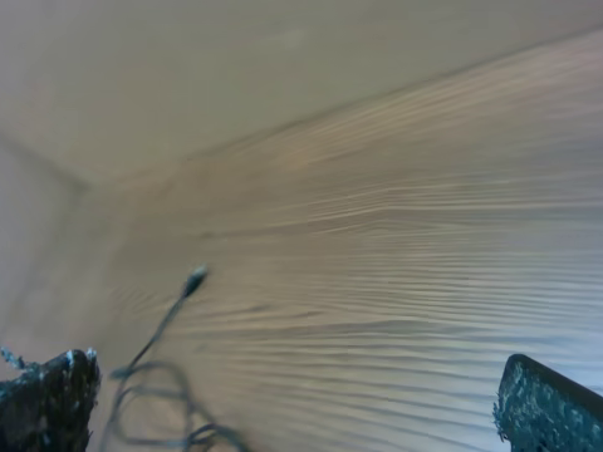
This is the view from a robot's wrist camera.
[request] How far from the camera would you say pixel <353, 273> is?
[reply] Close to 36.6 cm.
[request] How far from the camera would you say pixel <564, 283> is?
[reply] Close to 25.4 cm.
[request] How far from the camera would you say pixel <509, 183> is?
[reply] Close to 31.1 cm.
